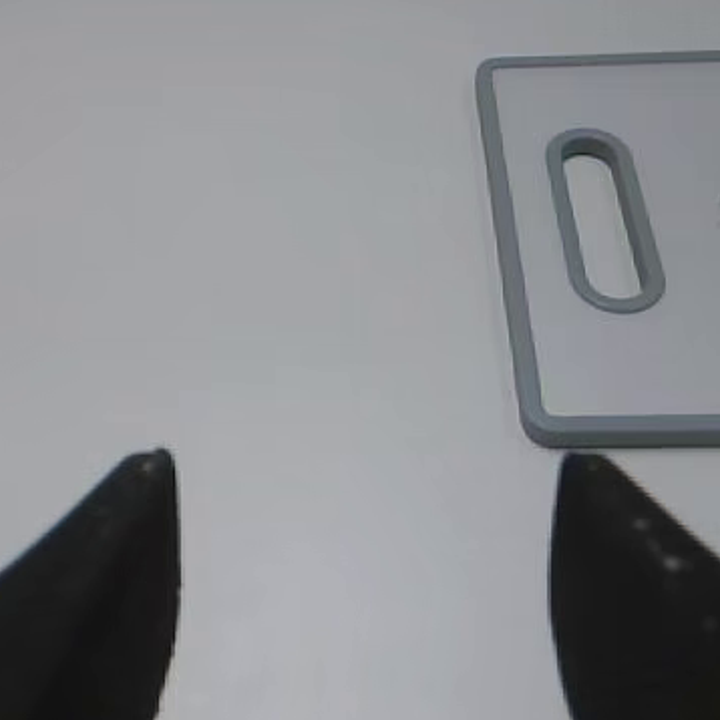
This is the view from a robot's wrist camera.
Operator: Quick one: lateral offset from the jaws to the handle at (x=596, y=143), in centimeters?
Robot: right 11.6 centimeters
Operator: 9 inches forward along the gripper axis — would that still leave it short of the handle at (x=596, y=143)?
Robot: yes
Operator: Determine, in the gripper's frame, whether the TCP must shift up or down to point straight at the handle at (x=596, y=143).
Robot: down
